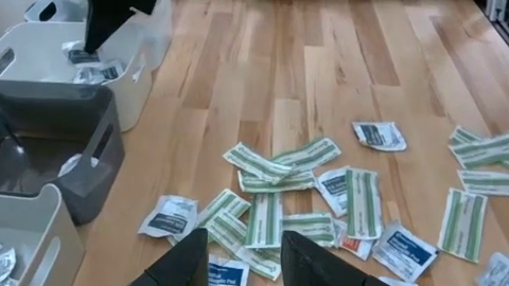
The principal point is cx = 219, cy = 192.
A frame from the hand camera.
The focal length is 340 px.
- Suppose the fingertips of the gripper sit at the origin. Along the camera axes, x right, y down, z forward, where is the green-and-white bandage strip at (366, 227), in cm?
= (13.5, 1.6, 22.8)
